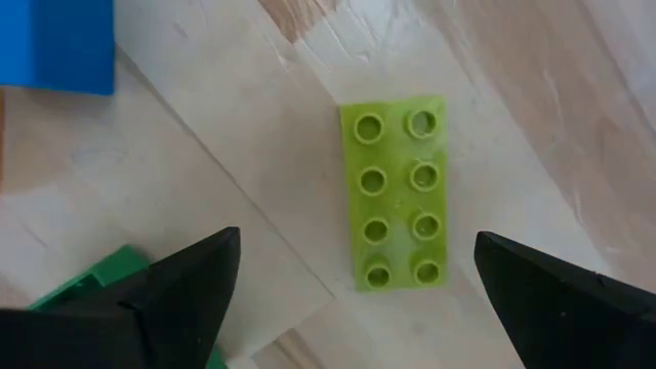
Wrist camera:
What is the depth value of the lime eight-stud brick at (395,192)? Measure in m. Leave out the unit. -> 0.106
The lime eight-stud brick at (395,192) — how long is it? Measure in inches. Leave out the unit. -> 2.5
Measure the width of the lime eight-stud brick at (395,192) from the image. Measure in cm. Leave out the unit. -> 3.1
